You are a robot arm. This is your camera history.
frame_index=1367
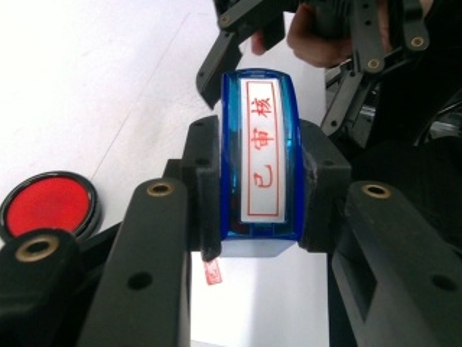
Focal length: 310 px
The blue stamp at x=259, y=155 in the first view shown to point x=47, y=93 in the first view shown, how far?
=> 31.5 centimeters
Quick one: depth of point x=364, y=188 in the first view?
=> 8.1 centimeters
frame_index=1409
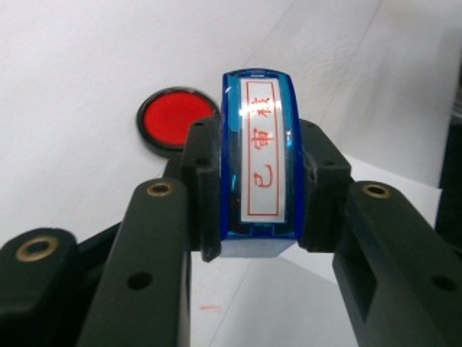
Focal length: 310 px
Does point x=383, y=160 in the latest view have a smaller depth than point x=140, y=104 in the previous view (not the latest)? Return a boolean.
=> true
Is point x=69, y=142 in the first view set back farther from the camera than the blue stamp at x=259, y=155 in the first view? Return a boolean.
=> true
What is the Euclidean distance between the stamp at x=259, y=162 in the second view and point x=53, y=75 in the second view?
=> 27.5 centimeters
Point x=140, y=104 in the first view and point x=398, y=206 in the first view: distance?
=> 29.6 centimeters
